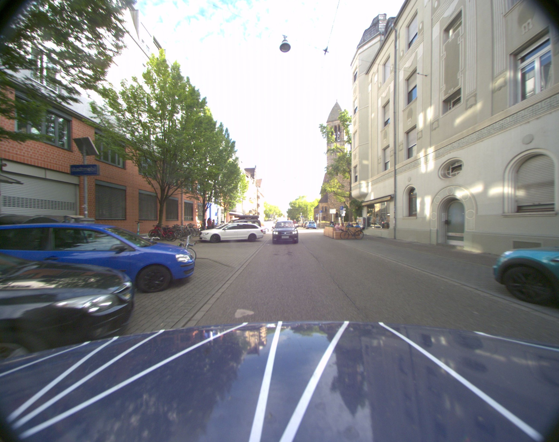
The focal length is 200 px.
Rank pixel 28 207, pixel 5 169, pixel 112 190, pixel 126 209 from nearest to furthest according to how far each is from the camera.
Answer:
pixel 5 169, pixel 28 207, pixel 112 190, pixel 126 209

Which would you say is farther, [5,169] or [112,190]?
[112,190]

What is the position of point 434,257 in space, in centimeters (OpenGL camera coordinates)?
(651, -146, -832)

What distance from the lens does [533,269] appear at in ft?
10.6

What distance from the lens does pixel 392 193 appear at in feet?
48.9

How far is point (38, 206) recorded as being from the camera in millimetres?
9568

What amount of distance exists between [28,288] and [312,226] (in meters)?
35.7

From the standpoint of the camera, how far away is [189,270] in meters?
4.71

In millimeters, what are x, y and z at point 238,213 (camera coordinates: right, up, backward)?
(-9816, 2254, -45532)

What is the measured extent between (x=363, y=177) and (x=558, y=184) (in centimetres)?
1387

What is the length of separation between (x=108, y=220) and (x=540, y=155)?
21184mm

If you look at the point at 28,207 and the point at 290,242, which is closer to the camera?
the point at 28,207

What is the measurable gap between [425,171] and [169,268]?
44.6 feet

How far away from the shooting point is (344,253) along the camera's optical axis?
31.5 feet

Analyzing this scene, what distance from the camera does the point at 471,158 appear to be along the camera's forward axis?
8.54 meters

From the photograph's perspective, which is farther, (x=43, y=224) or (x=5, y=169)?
(x=5, y=169)

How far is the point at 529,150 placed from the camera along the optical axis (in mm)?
6549

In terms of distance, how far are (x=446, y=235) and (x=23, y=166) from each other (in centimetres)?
2073

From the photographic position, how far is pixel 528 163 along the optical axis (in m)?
6.79

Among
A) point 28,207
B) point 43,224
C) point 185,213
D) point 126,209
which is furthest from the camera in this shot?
point 185,213

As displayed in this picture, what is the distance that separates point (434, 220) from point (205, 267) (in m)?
11.8

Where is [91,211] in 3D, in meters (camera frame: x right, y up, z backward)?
(-11.56, 0.72, -12.02)

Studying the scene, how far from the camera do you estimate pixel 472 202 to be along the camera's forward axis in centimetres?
854
